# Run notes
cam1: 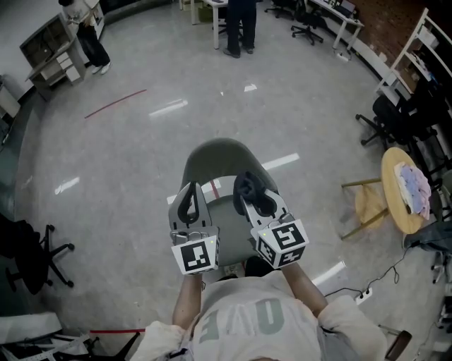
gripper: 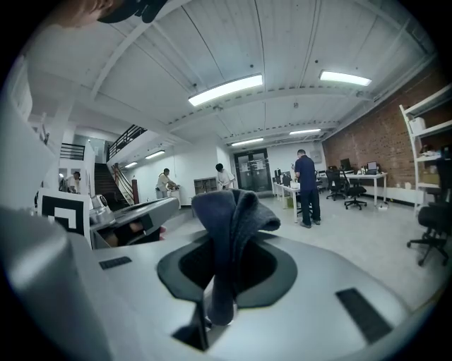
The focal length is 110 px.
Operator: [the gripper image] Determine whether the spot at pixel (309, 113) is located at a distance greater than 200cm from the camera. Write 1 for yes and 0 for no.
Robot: 1
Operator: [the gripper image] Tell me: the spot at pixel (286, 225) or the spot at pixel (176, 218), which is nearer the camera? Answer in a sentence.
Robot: I'd say the spot at pixel (286, 225).
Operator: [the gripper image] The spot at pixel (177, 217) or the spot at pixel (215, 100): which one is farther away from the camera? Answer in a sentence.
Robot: The spot at pixel (177, 217) is further away.
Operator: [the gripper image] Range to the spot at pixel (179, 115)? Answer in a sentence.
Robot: The spot at pixel (179, 115) sits about 227cm away.
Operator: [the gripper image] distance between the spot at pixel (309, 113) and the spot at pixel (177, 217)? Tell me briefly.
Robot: 500cm or so.
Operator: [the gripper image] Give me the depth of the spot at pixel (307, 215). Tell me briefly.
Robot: Close to 170cm.
